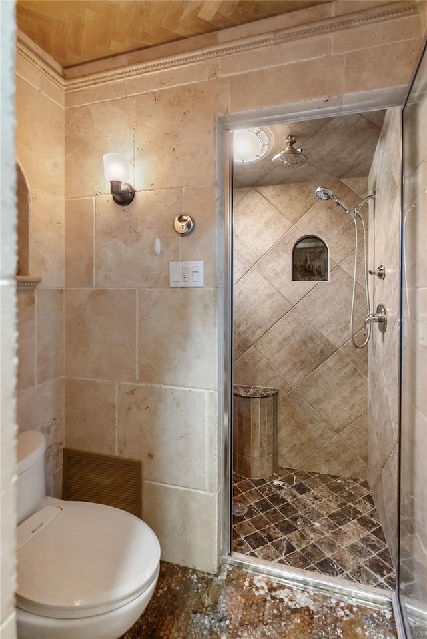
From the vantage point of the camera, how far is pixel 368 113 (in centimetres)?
171

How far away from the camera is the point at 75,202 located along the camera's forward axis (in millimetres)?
1637

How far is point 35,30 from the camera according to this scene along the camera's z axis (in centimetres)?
136

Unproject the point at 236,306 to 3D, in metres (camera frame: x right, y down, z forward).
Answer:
(0.20, -0.11, 2.73)

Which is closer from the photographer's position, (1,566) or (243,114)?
(1,566)

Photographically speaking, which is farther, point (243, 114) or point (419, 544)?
point (243, 114)

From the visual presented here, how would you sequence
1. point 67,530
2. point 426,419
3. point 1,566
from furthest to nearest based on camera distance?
point 67,530, point 426,419, point 1,566

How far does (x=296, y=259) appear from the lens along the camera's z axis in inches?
102

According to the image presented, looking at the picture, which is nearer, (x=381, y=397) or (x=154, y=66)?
(x=154, y=66)

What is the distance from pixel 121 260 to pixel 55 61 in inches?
39.7

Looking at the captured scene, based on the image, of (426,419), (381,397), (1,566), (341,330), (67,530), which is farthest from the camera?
(341,330)

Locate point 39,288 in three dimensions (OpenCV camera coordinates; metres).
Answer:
(-0.83, -0.15, 1.53)

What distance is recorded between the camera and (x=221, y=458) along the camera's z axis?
4.84 ft

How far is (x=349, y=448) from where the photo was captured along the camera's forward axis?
245 cm

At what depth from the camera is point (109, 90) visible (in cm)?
156

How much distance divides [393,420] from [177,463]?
41.5 inches

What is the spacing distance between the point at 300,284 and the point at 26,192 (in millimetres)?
1924

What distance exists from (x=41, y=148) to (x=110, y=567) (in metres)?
1.74

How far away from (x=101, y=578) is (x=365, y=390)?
2095mm

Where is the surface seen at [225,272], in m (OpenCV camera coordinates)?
(0.05, -0.22, 1.51)

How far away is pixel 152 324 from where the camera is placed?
1.52 meters

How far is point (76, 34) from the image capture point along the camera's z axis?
1384mm

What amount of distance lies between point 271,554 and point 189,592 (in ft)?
1.54
